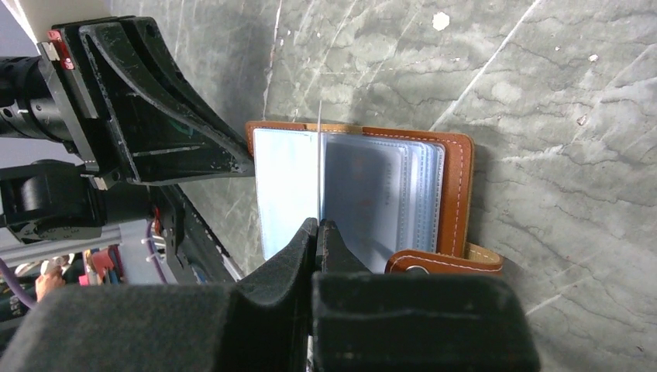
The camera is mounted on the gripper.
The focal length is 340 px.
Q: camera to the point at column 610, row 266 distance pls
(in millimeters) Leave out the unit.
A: 102
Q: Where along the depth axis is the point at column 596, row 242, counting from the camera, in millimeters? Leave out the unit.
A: 104
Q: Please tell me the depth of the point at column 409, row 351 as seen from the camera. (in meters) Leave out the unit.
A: 0.030
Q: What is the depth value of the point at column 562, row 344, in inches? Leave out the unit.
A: 4.5
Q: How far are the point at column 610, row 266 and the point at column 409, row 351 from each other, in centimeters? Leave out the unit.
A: 10.7
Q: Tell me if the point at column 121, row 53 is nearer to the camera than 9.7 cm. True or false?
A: False
